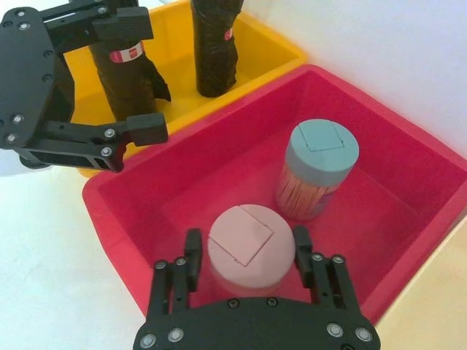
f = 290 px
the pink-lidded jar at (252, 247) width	0.043 meters
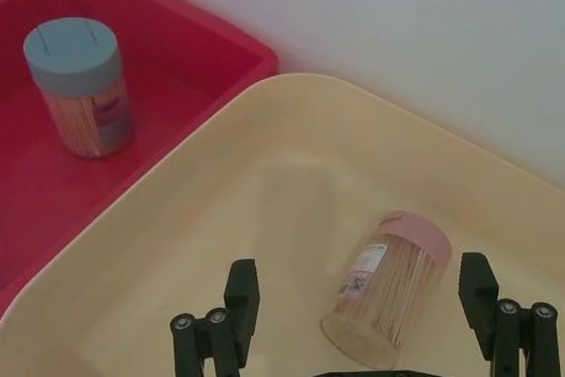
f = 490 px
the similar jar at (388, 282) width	0.046 meters
